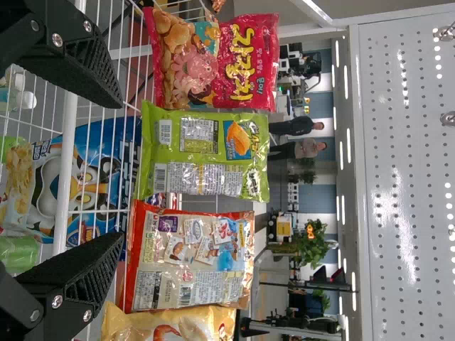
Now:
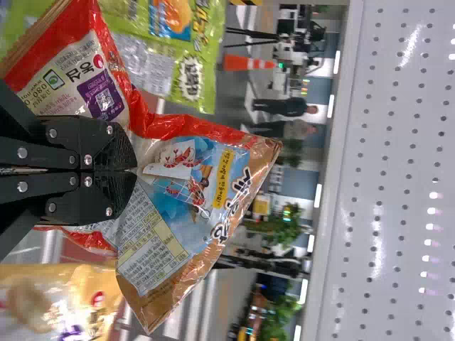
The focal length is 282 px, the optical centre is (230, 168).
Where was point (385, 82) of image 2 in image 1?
[386, 156]
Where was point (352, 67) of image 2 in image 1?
[362, 149]
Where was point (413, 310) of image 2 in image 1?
[435, 306]
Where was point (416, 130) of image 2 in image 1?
[412, 185]
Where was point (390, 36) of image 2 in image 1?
[383, 126]
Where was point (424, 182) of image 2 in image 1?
[424, 218]
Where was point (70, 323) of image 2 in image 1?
out of view
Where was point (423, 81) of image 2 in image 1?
[410, 152]
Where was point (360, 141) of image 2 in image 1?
[376, 196]
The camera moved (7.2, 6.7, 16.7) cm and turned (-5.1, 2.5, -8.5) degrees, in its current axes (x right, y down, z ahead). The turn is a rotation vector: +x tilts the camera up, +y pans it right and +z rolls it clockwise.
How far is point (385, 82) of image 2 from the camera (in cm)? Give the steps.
In image 1: (386, 156)
Lens distortion: small
Corrected for the turn = (386, 156) rotated by (5.1, -2.5, 8.5) degrees = (373, 153)
Disparity in y = 153 − 82 = 71 px
Pixels from centre = 153 − 168 = -15 px
Depth = (focal length × move down − pixels from centre × move ahead) ÷ disparity = (282 × 6.7 − (-15) × 16.7) ÷ 71 = (1889.4 − (-250.5)) ÷ 71 = 2139.9 ÷ 71 = 30.1 cm
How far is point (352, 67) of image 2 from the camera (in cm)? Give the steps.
In image 1: (362, 149)
Lens distortion: small
Corrected for the turn = (362, 149) rotated by (5.1, -2.5, 8.5) degrees = (351, 143)
Disparity in y = 143 − 67 = 76 px
Pixels from centre = 143 − 168 = -25 px
Depth = (focal length × move down − pixels from centre × move ahead) ÷ disparity = (282 × 6.7 − (-25) × 16.7) ÷ 76 = (1889.4 − (-417.5)) ÷ 76 = 2306.9 ÷ 76 = 30.4 cm
